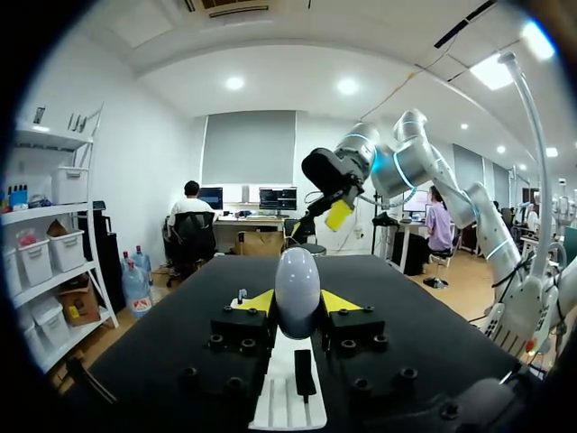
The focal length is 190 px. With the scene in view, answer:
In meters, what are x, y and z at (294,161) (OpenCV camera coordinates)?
(-0.047, -0.940, 2.919)

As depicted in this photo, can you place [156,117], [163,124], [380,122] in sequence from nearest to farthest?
[156,117] → [163,124] → [380,122]

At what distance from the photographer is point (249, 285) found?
48.0 cm

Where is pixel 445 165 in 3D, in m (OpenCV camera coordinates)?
(0.534, -0.197, 0.508)

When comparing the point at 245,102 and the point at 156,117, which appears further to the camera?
the point at 245,102

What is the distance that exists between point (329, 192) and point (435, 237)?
6.880 feet

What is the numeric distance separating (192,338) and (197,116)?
3.60 meters

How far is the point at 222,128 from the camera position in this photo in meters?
2.81

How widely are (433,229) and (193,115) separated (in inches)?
157.29

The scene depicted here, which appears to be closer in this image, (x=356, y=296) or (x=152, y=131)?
(x=356, y=296)

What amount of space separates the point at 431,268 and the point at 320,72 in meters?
3.03

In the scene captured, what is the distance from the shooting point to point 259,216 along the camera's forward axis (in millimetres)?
2600

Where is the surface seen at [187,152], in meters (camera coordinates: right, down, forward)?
(-1.897, -1.159, 2.728)

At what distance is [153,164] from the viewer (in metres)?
1.92

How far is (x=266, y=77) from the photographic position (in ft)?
6.00

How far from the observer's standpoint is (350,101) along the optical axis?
2.37 meters

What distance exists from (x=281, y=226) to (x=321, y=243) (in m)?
0.99

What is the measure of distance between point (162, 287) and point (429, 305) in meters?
2.29

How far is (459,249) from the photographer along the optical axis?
9.791 feet

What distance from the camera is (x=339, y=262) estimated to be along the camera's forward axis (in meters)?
0.68

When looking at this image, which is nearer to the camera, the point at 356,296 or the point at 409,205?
the point at 356,296

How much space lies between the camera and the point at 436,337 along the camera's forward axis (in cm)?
22.2

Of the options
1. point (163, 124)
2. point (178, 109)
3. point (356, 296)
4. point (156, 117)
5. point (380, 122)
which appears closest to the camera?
point (356, 296)
